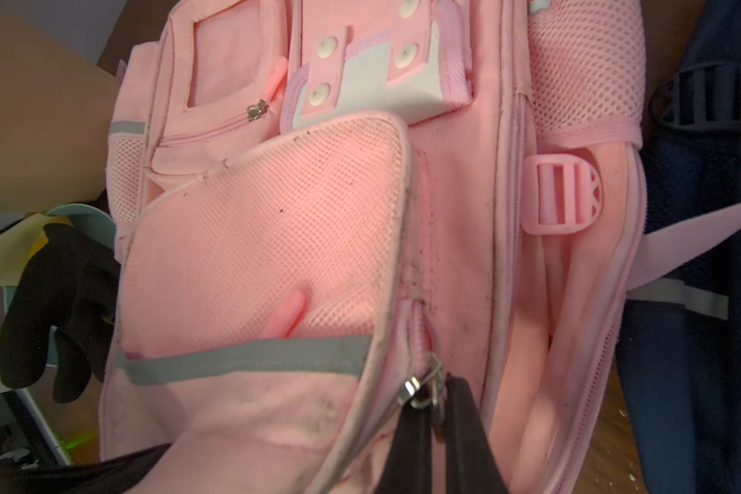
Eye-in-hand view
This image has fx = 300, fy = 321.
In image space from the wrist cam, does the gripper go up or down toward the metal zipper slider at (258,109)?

up

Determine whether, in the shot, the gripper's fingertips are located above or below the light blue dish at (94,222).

below

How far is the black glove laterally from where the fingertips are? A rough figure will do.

left: 327 mm

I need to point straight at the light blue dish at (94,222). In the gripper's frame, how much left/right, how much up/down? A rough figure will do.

left: 351 mm, down: 56 mm

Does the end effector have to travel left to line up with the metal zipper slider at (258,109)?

yes

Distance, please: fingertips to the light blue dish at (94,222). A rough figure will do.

423 mm

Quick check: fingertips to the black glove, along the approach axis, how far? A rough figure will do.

170 mm

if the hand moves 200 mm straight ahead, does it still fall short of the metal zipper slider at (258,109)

no

